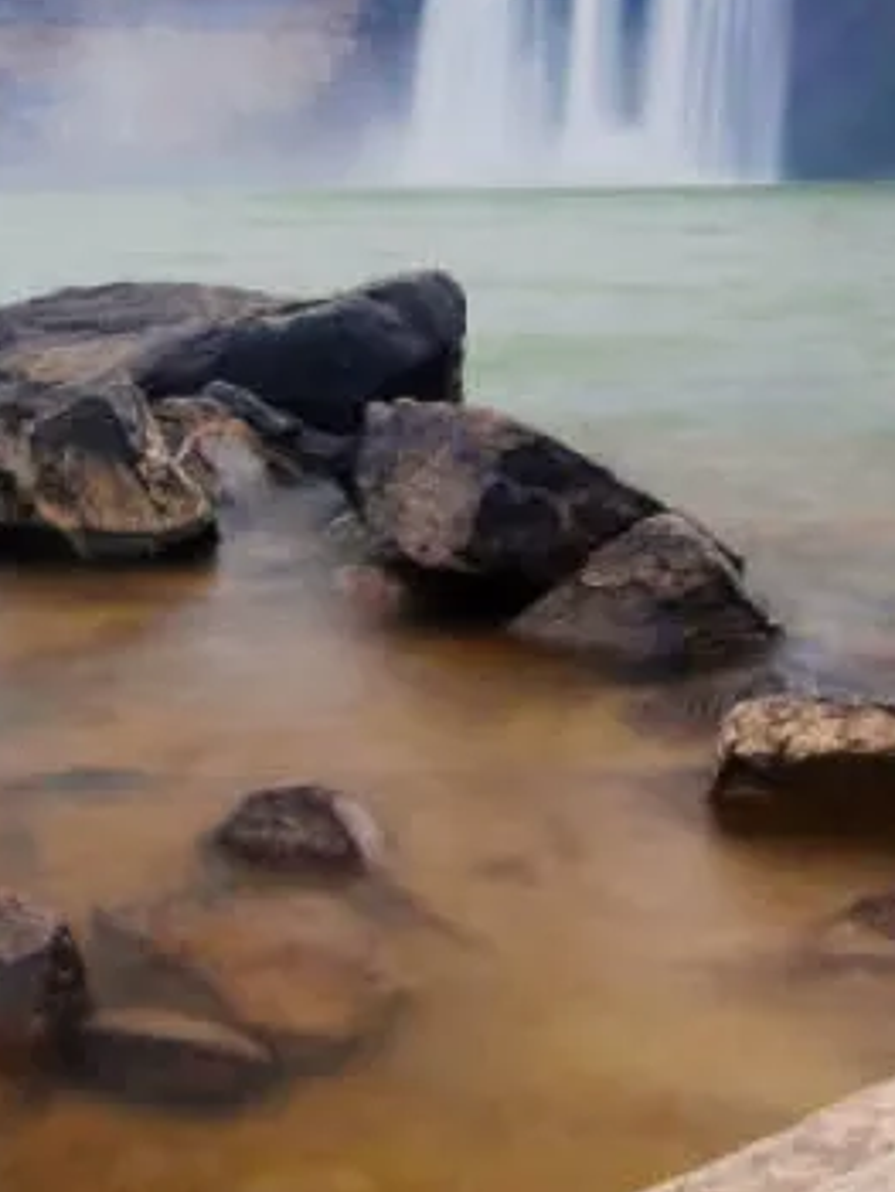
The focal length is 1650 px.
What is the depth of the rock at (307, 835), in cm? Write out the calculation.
Opposite edges: (214, 827), (383, 844)
True size ≈ 35.6 cm
Size in pixels = √((383 - 214)² + (844 - 827)²) = 170 px
Depth = focal length × true size / size in pixels = 1650 × 35.6 / 170 = 345.5 cm
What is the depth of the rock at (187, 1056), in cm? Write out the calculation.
Opposite edges: (76, 1048), (276, 1064)
True size ≈ 31.9 cm
Size in pixels = √((276 - 76)² + (1064 - 1048)²) = 201 px
Depth = focal length × true size / size in pixels = 1650 × 31.9 / 201 = 261.9 cm
